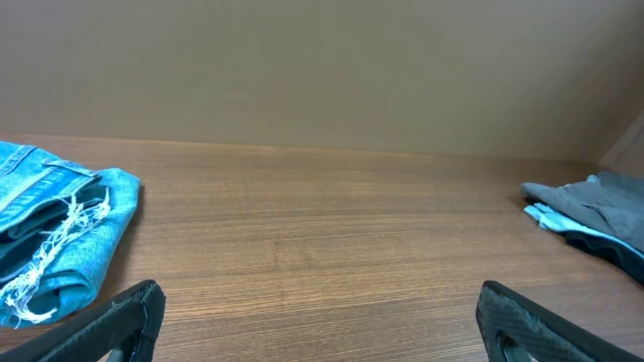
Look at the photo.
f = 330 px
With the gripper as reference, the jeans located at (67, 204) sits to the left.
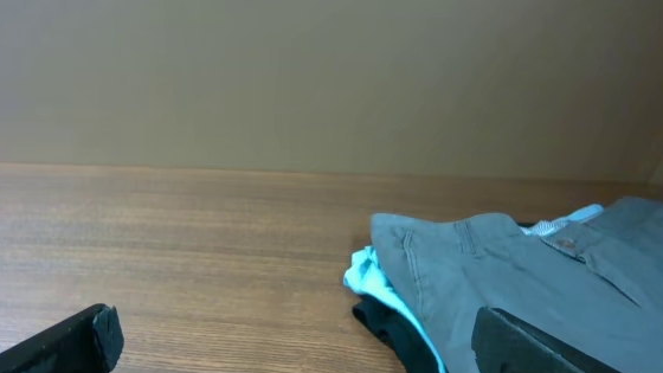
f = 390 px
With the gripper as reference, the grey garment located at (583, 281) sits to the right.
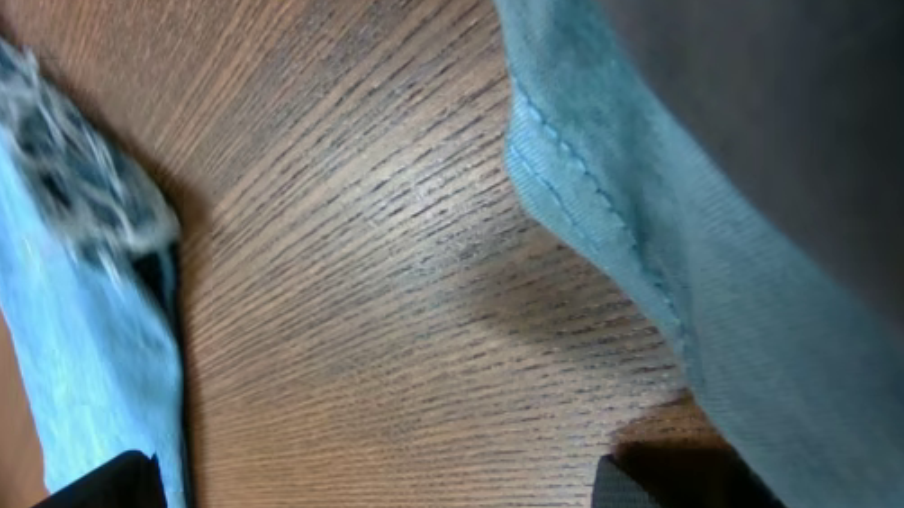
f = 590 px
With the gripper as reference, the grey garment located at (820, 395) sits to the right.
